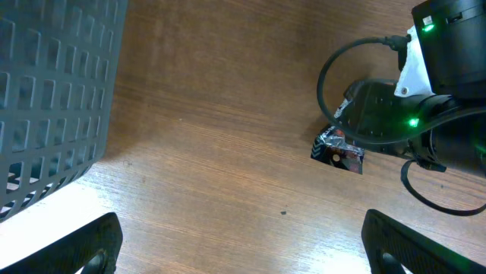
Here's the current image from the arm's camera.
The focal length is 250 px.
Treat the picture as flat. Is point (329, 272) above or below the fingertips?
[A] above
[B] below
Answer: B
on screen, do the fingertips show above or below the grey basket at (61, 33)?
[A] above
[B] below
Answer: B
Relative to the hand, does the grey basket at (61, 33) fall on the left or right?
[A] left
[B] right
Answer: A
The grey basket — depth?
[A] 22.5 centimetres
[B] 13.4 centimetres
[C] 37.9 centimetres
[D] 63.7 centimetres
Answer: A
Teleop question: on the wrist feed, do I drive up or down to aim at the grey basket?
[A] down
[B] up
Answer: B
